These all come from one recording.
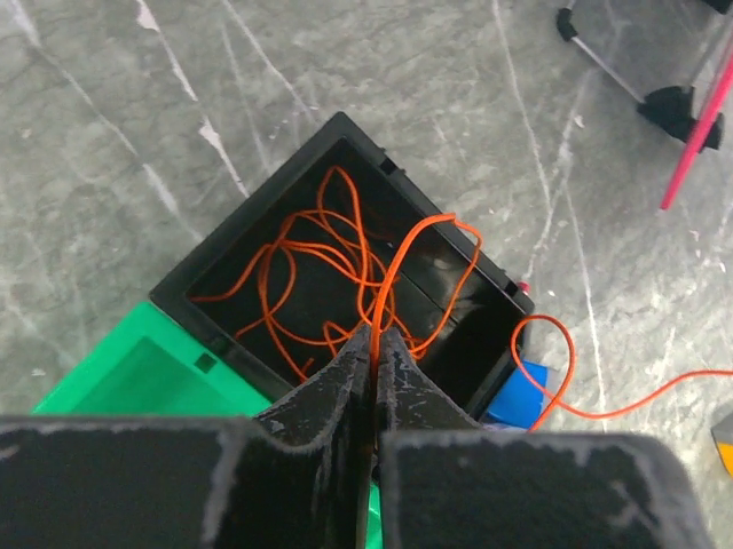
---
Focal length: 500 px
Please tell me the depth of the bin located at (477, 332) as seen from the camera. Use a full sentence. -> From the viewpoint of this photo, the bin located at (477, 332) is 31.2 cm away.
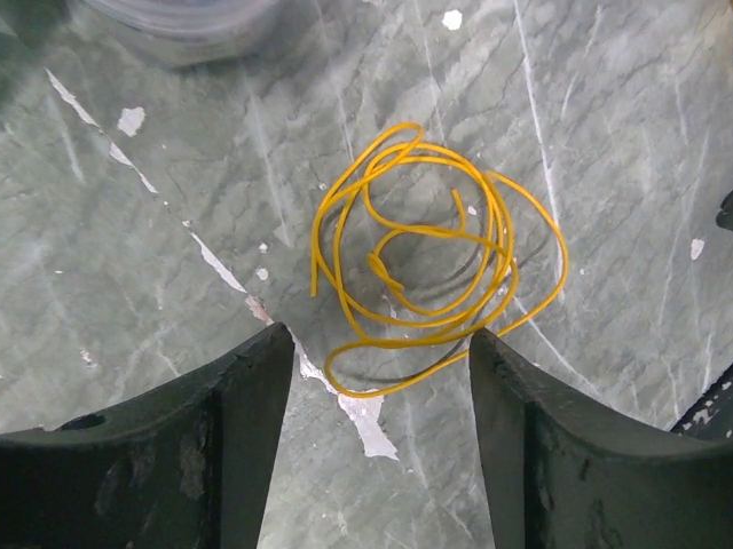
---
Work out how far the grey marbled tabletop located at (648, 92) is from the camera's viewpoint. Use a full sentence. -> The range from the camera to the grey marbled tabletop located at (648, 92) is 20.5 cm.
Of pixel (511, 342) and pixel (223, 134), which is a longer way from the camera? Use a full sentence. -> As for pixel (511, 342) and pixel (223, 134), the farther away is pixel (511, 342).
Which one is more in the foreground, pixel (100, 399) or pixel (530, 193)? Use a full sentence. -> In the comparison between pixel (100, 399) and pixel (530, 193), the closer to the camera is pixel (100, 399).
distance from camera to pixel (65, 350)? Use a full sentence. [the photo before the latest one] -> In camera coordinates, pixel (65, 350) has a depth of 26.0 cm.
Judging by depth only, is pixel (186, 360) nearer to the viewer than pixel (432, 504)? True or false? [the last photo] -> true
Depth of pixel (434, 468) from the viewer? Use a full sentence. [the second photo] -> As far as I can tell, pixel (434, 468) is 20.3 cm from the camera.
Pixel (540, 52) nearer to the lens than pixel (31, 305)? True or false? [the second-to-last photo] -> false
